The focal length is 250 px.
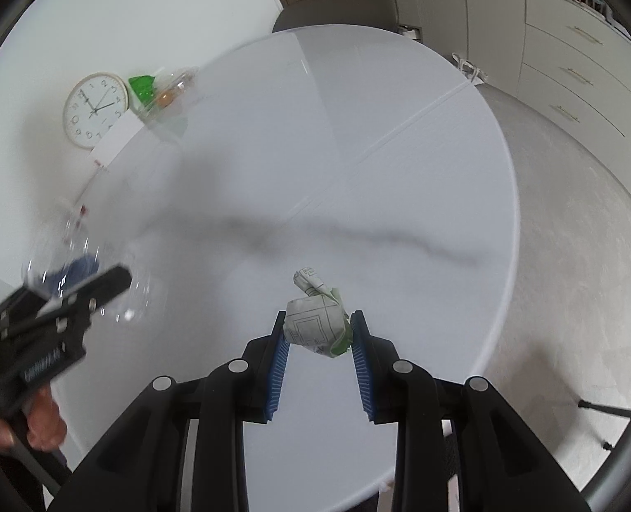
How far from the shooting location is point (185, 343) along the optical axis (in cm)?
23.8

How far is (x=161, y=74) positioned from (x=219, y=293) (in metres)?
0.840

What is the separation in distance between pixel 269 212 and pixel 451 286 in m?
0.193

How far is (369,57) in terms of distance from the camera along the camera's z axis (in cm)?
35.4

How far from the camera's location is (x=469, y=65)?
111.6 centimetres

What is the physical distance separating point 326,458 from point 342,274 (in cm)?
15.9

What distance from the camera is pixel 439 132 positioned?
0.798ft

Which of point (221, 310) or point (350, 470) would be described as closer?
point (350, 470)

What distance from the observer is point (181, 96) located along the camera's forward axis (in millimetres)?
575

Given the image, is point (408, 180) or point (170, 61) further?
point (170, 61)

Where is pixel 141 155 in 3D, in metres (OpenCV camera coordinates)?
(-0.429, -0.246, 0.482)

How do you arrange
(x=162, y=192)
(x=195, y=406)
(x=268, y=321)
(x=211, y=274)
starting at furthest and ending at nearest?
(x=162, y=192), (x=211, y=274), (x=268, y=321), (x=195, y=406)

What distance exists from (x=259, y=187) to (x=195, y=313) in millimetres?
160

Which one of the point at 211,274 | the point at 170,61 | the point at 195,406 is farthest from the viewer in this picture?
the point at 170,61

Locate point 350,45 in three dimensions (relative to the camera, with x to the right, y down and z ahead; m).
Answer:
(0.072, -0.447, 0.397)

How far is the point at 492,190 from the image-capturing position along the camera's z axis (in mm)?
199

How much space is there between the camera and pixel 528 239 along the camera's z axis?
804 millimetres

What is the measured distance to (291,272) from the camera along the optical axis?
231 millimetres

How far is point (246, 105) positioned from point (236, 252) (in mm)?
299

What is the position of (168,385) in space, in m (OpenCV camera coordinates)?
(-0.046, 0.041, 0.063)

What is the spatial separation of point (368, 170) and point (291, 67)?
35.0 cm

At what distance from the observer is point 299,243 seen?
24.0cm
